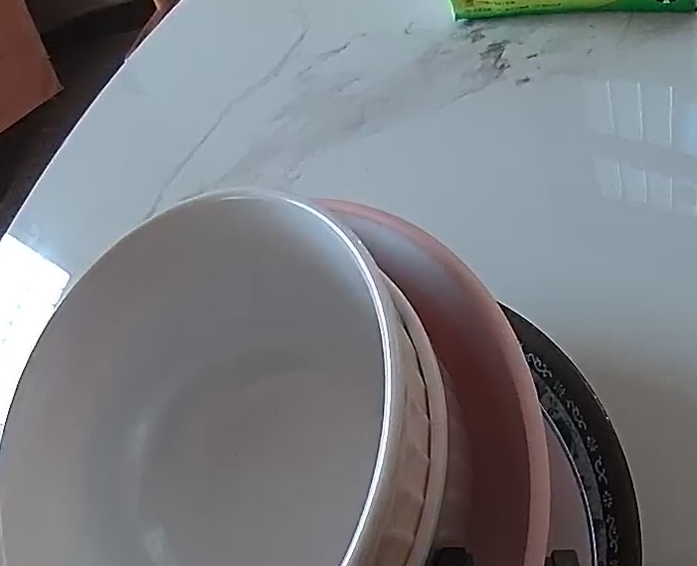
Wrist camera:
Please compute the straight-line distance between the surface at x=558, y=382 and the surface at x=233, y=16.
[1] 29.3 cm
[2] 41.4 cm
2
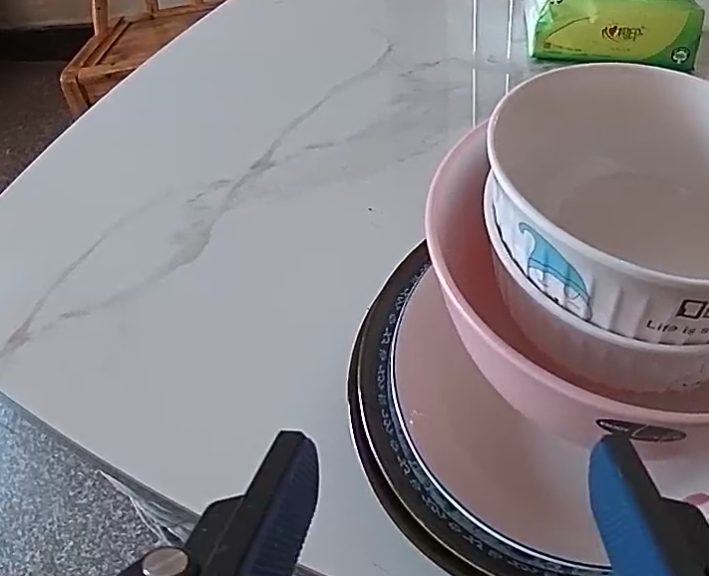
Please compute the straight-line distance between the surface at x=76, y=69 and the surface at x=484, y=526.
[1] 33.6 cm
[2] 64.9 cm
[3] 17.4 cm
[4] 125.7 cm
4
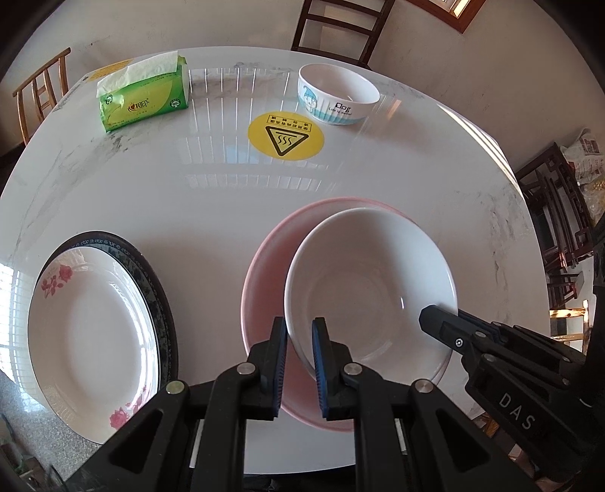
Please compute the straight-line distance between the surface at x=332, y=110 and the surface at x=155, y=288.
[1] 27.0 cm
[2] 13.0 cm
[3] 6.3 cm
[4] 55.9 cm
1
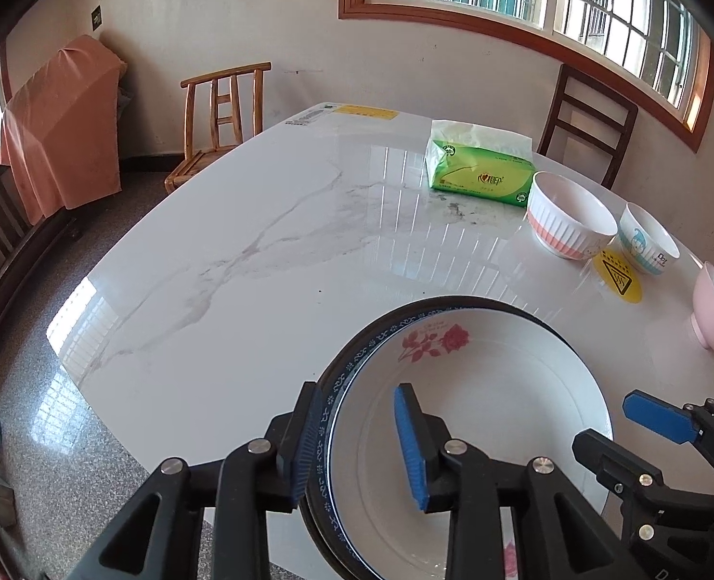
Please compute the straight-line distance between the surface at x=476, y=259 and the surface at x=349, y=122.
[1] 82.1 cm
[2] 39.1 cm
2
